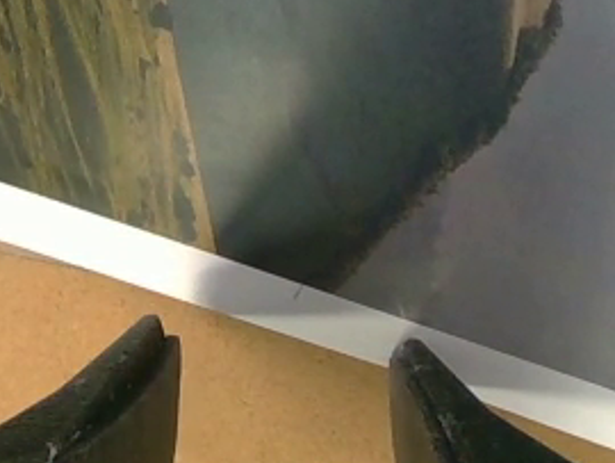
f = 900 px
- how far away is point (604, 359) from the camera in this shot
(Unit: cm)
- 13.8 cm.
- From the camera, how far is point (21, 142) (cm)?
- 15.3 cm.
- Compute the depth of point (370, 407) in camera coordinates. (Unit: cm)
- 16.1 cm.
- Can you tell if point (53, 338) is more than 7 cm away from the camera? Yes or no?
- Yes.
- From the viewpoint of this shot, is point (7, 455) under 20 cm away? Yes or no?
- Yes.
